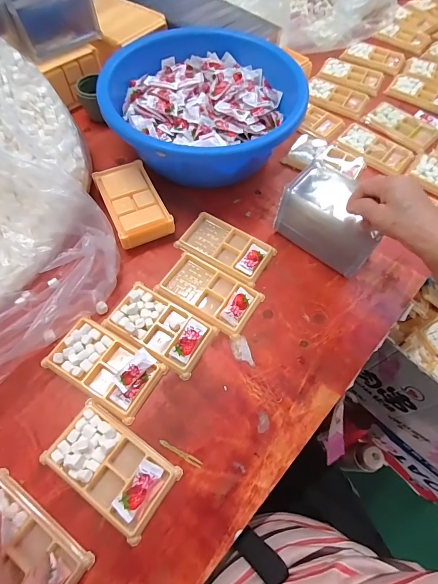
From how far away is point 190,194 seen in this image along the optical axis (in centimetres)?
57.1

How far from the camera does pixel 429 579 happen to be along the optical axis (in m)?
0.23

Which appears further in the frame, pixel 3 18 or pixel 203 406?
pixel 3 18

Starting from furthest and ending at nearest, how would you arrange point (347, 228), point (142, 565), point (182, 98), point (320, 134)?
point (320, 134) > point (182, 98) > point (347, 228) > point (142, 565)

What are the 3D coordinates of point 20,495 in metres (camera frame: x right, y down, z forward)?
(-0.209, 0.214, 0.347)

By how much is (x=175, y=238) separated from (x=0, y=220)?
0.841 feet

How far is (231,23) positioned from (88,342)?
719 millimetres

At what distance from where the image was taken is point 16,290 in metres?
0.46

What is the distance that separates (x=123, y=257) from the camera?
0.50m

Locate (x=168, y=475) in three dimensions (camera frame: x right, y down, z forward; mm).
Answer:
(-55, 200, 359)

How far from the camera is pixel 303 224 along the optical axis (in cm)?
47.4

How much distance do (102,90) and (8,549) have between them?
1.921 feet

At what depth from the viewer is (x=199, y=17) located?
2.333 feet

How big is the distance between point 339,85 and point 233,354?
64.8 centimetres

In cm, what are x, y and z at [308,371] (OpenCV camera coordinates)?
(11.6, 10.3, 42.8)

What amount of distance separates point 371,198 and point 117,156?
17.69 inches

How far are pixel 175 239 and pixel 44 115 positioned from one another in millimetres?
260

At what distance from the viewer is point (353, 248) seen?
44.3 cm

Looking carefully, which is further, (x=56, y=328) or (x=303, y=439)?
(x=56, y=328)

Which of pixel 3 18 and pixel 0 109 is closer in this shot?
pixel 0 109

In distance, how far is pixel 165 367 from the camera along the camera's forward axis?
41.7cm

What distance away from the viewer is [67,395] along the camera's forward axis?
0.41m

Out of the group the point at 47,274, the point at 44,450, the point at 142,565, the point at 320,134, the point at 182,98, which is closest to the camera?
the point at 142,565
